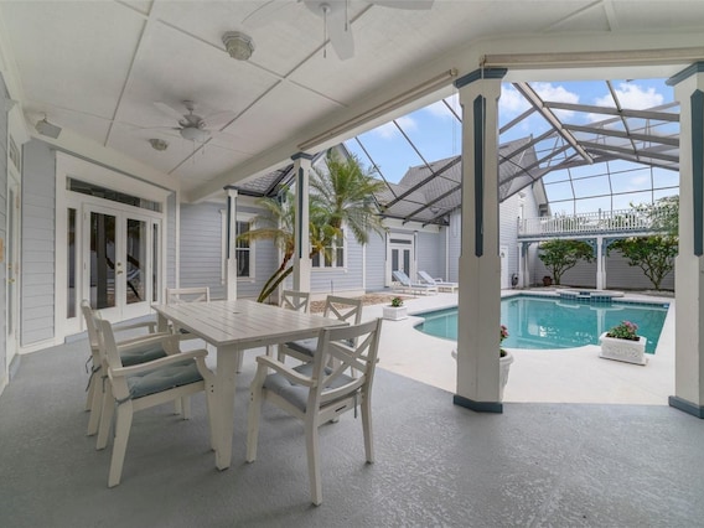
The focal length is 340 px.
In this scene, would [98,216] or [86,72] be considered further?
[98,216]

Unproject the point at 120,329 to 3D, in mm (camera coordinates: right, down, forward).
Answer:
(-1743, 492, 2534)

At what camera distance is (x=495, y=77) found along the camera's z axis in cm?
263

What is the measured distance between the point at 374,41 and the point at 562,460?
10.7 ft

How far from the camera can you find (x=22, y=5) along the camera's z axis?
2.35m

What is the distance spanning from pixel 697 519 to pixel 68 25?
488cm

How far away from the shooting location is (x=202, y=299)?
429 centimetres

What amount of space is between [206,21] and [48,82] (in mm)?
2086

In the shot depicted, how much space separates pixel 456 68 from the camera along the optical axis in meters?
2.76

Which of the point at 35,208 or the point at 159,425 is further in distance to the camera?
the point at 35,208

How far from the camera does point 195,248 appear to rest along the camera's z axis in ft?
27.5

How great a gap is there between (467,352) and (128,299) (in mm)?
6188

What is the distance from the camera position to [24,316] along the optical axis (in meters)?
4.19

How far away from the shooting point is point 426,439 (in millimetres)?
2230

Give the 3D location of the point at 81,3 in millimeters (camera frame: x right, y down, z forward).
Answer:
(-1891, -1823, 2347)

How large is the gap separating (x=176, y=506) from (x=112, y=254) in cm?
555

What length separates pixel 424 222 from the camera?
13.8 meters

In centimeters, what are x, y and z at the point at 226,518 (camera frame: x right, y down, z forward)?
(-57, 116, 153)

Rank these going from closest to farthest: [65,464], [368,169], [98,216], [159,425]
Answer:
[65,464]
[159,425]
[98,216]
[368,169]

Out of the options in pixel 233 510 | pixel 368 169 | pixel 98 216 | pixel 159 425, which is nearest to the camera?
pixel 233 510

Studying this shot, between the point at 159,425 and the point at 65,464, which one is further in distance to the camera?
the point at 159,425

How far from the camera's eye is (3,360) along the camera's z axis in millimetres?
3031

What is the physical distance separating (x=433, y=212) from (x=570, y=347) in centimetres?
948
